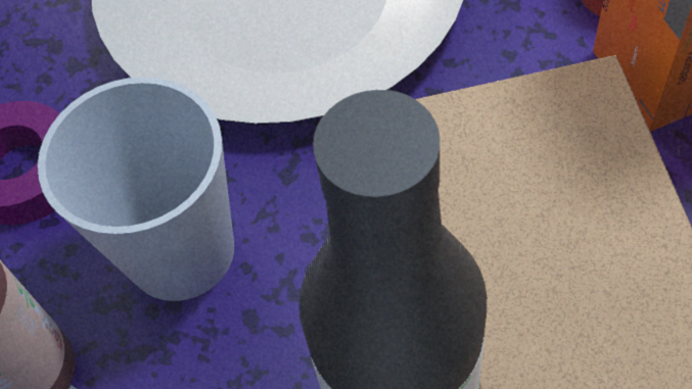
Please identify which of the bottle near (391, 294) and the cup near (142, 178) is nearest the camera.
[A] the cup
[B] the bottle
=> [B]
Depth reading at the point at (463, 359)?
[A] 160 mm
[B] 304 mm
=> [B]
the point at (109, 294) further than 300 mm from cam
[A] Yes
[B] No
=> [A]
Estimate how far from the lens the point at (227, 212) is.
[A] 265 mm
[B] 93 mm
[C] 447 mm
[D] 157 mm
=> [C]
At what distance from the camera does the point at (400, 208) appear?
[A] 140 mm
[B] 235 mm
=> [B]
Give me the range from the camera to the point at (518, 160).
[A] 313 mm
[B] 448 mm
[C] 639 mm
[D] 219 mm
=> [B]
